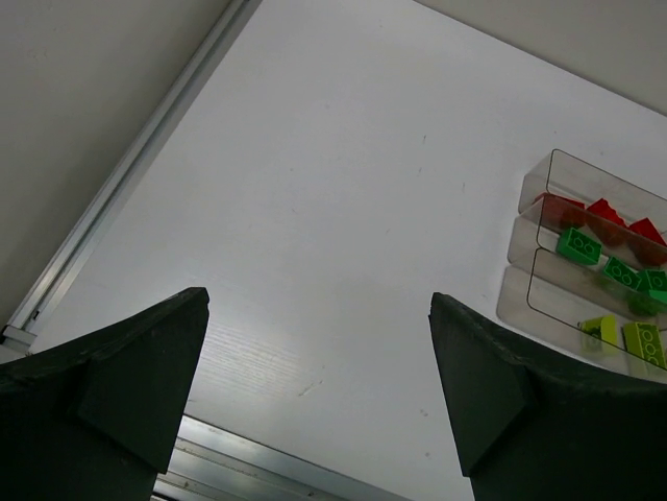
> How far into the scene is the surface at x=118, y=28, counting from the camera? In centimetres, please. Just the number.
41.8
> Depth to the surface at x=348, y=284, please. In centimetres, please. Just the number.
46.9
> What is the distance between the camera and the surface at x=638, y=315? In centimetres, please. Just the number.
51.5
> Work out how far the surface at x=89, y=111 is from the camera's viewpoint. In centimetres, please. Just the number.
42.0
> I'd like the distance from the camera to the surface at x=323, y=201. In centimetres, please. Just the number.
50.0
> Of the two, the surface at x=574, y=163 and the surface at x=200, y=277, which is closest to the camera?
surface at x=200, y=277
